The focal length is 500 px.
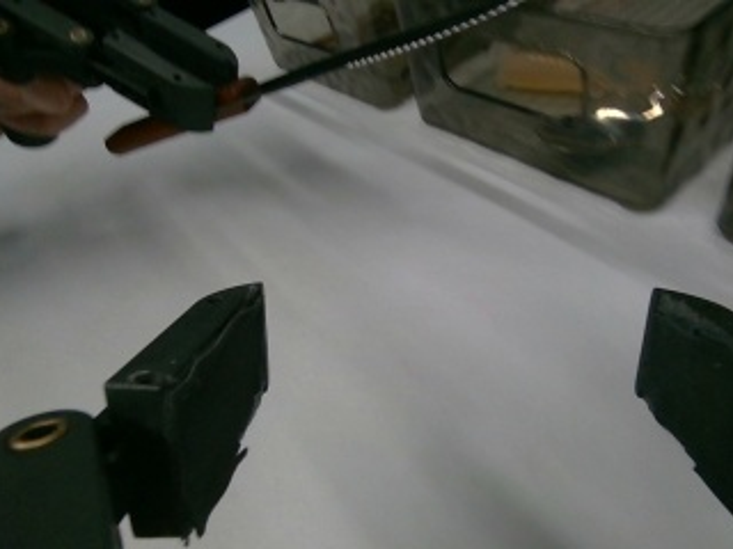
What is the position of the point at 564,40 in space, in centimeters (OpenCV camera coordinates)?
(7.3, -8.7, 17.8)

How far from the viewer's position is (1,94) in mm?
198

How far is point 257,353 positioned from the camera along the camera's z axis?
0.087 m

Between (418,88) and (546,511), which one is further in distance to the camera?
(418,88)

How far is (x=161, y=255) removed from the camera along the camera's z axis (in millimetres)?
278

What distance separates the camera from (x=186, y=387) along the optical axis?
0.066 m

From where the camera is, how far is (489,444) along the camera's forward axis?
157mm

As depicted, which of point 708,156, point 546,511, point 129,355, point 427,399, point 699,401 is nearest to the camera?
point 699,401

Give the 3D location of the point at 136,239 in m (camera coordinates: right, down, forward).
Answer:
(-0.131, -0.020, 0.295)

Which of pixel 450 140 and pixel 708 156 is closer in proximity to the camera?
pixel 708 156

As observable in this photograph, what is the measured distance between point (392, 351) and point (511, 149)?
12.0cm

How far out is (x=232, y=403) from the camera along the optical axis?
0.259 ft

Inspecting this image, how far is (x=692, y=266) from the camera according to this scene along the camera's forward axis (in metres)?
0.176

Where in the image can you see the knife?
(376, 51)

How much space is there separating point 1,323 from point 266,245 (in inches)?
6.01

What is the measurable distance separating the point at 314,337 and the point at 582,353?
0.105 metres

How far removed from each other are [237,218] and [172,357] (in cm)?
22.1

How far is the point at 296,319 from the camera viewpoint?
0.714 feet
